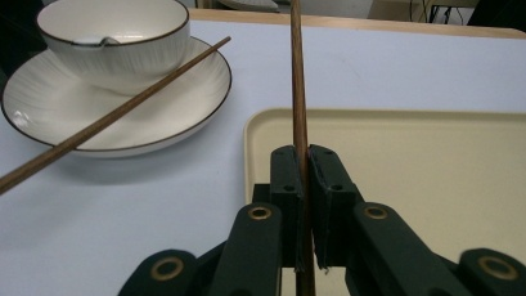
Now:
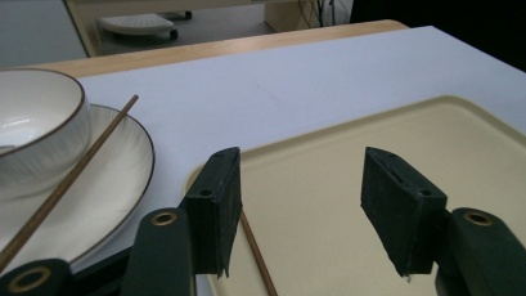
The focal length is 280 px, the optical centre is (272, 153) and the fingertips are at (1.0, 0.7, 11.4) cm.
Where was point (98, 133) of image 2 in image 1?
[190, 57]
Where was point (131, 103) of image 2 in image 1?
[223, 42]
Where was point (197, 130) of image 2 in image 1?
[273, 83]
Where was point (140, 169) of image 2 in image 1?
[214, 99]
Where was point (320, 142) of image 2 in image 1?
[393, 123]
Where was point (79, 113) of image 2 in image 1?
[180, 31]
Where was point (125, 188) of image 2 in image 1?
[197, 110]
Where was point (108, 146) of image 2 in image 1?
[195, 72]
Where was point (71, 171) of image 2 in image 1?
[161, 80]
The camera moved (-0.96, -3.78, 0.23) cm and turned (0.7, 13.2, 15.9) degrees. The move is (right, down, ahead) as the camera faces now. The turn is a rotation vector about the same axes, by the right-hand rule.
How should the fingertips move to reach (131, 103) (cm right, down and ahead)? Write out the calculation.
Same point in image 1: (223, 42)
Lens distortion: small
Without the rotation = (223, 42) rotated by (-0.7, -13.2, -15.9) degrees = (122, 65)
Shift in y = 65 - 103 = -38 px
Pixels from centre = 65 - 153 = -88 px
Depth = (focal length * move down - pixels from centre * move ahead) / shift = (280 * (-3.78) - (-88) * 0.23) / (-38) = (-1058.4 - (-20.24)) / (-38) = -1038.16 / (-38) = 27.3 cm
Right of the camera = (x - centre x) * depth / focal length = (131 - 272) * 27.3 / 280 = -13.7 cm
Down from the camera = (y - centre y) * depth / focal length = (103 - 153) * 27.3 / 280 = -4.9 cm
Offset = (right, down, depth) - fingertips = (-13.7, -4.9, 27.3) - (1.0, 0.7, 11.4) = (-14.7, -5.6, 15.9) cm
Between the fingers? no
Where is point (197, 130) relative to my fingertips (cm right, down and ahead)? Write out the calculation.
Same point in image 1: (273, 83)
Lens distortion: small
Without the rotation = (273, 83) rotated by (-0.7, -13.2, -15.9) degrees = (189, 96)
Shift in y = 96 - 130 = -34 px
Pixels from centre = 96 - 153 = -57 px
Depth = (focal length * move down - pixels from centre * move ahead) / shift = (280 * (-3.78) - (-57) * 0.23) / (-34) = (-1058.4 - (-13.11)) / (-34) = -1045.29 / (-34) = 30.7 cm
Right of the camera = (x - centre x) * depth / focal length = (197 - 272) * 30.7 / 280 = -8.2 cm
Down from the camera = (y - centre y) * depth / focal length = (130 - 153) * 30.7 / 280 = -2.5 cm
Offset = (right, down, depth) - fingertips = (-8.2, -2.5, 30.7) - (1.0, 0.7, 11.4) = (-9.2, -3.2, 19.3) cm
Between the fingers? no
